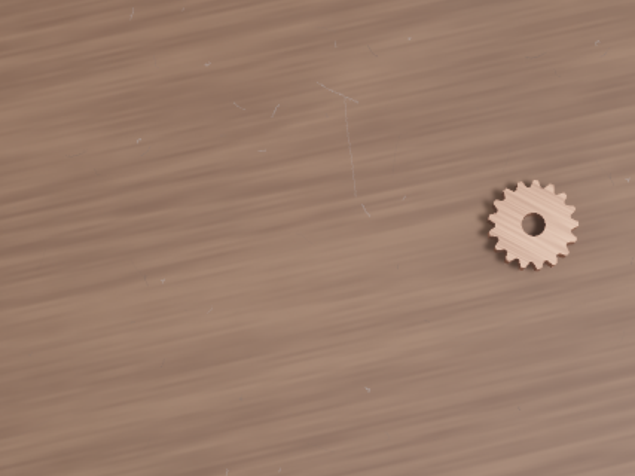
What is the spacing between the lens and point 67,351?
58.4 cm

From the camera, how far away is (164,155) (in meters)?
0.59

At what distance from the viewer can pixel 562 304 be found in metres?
0.58

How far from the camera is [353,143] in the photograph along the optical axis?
59.5 cm

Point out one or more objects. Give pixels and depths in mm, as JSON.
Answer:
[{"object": "gear", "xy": [548, 216], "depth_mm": 582}]

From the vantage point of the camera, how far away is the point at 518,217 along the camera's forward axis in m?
0.58

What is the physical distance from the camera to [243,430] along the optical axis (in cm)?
57.9

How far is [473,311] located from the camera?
0.58 metres

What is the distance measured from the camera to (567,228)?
581 millimetres
